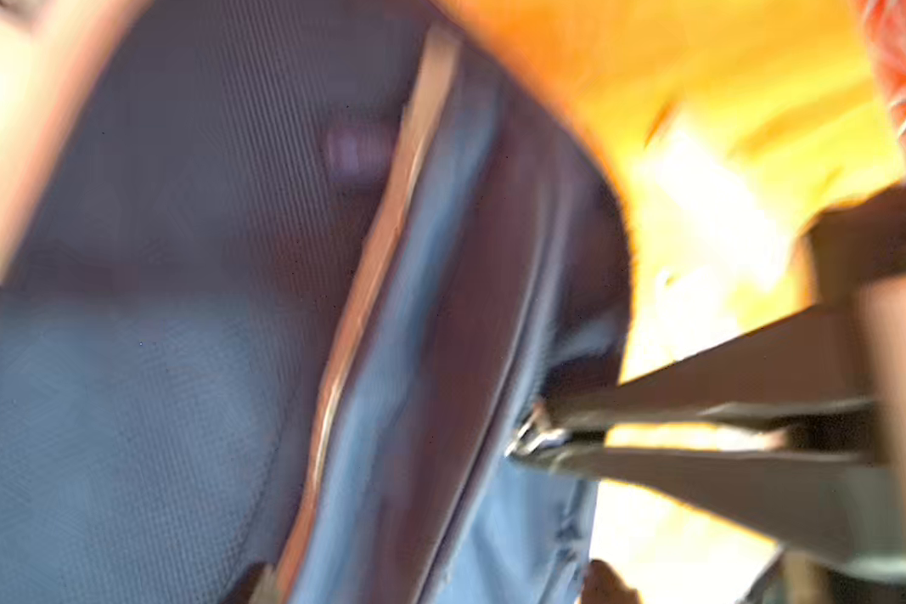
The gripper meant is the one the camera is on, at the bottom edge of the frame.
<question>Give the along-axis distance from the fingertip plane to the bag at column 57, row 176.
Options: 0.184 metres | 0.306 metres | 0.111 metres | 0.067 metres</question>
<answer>0.111 metres</answer>
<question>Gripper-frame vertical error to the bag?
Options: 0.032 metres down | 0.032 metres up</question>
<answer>0.032 metres up</answer>
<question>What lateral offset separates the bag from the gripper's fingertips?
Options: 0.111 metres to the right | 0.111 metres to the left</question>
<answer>0.111 metres to the left</answer>
